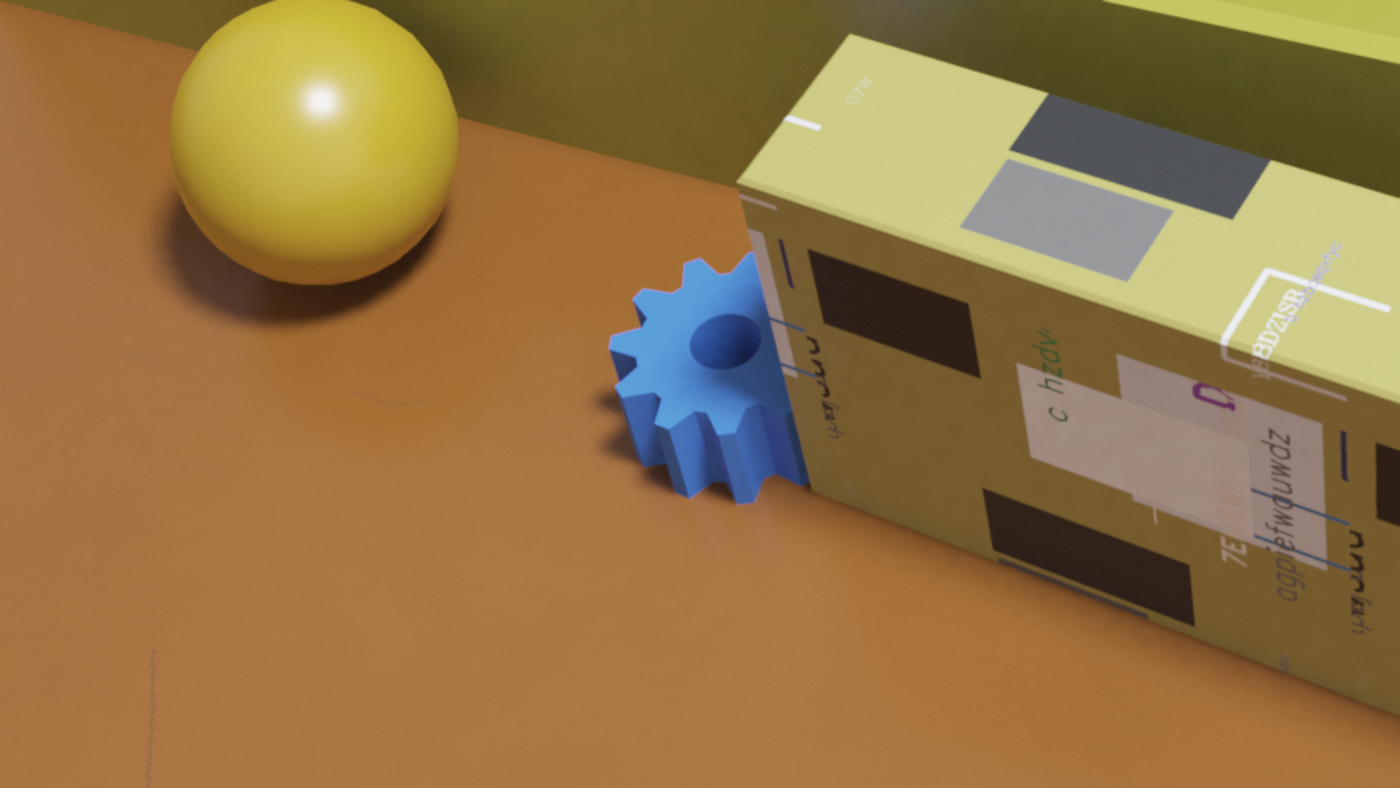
From where this photo was taken, how far away is the ball @ column 313, row 141, in cm? Return JSON.
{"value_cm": 56}
How much distance separates the camera from the gear @ column 708, row 384, in cm? Return JSON.
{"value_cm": 54}
Is the point at column 1035, row 121 nearer than 20 centimeters to the camera or not? Return JSON.
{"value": false}
What's the distance to the point at column 1302, row 646 from the camera position, in cm? Return JSON.
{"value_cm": 50}
For my depth test, please say which of the point at column 1170, row 351 and the point at column 312, row 607 is the farther object. Return JSON.
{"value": "point at column 312, row 607"}
Please identify which of the point at column 1200, row 505 and the point at column 289, row 271 is nearest the camera. Return JSON.
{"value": "point at column 1200, row 505"}
For this image, determine the depth of the point at column 285, row 376. [cm] Return JSON.
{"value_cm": 59}
